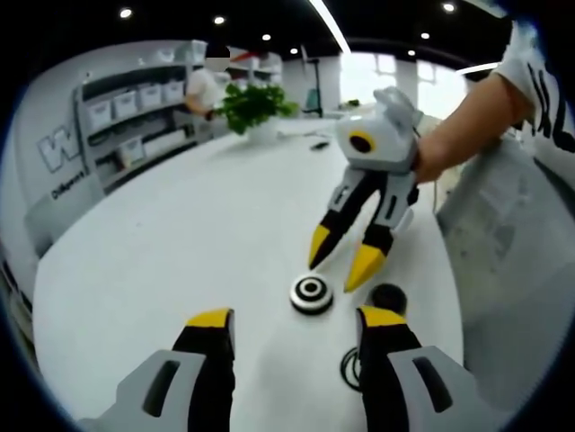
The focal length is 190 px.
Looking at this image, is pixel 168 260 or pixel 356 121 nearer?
pixel 356 121

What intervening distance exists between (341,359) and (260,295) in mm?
107

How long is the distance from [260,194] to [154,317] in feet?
0.98

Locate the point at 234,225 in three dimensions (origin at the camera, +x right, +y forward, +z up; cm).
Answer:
(-9.4, 30.4, -0.7)

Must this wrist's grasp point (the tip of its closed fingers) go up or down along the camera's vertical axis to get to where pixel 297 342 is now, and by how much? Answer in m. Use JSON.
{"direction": "down", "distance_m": 0.050}

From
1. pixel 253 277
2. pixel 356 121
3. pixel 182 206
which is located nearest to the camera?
pixel 356 121

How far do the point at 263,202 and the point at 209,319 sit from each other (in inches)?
11.20

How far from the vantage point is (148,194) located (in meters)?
0.48

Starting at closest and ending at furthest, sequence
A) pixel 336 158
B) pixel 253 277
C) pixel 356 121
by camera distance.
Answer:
1. pixel 356 121
2. pixel 253 277
3. pixel 336 158

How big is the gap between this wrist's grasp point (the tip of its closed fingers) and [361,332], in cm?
4.6

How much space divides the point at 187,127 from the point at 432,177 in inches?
119.30

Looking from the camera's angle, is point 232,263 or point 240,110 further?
point 240,110

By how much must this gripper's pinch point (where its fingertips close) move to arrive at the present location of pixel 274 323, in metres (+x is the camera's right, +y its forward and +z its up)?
(-0.020, 0.048, -0.039)

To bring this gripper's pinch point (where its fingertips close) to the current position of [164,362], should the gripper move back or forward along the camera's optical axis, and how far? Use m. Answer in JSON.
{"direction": "back", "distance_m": 0.069}

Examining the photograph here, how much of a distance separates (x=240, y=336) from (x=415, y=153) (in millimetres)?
253

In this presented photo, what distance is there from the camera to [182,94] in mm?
1622

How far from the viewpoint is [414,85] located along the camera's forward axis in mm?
3058

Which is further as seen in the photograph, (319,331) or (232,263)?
(232,263)

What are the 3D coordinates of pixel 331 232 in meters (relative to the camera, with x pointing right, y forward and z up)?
(0.042, 0.201, -0.013)

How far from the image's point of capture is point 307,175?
0.45m

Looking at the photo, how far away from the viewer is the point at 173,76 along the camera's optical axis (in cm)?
167.7

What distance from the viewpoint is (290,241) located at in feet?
0.86

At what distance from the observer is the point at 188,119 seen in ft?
7.47

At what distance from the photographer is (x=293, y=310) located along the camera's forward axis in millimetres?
175

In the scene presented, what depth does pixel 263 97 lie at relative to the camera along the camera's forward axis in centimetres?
64.8

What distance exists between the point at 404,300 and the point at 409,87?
5.27 metres

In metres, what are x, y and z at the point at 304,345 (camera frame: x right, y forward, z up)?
(0.011, 0.143, -0.110)
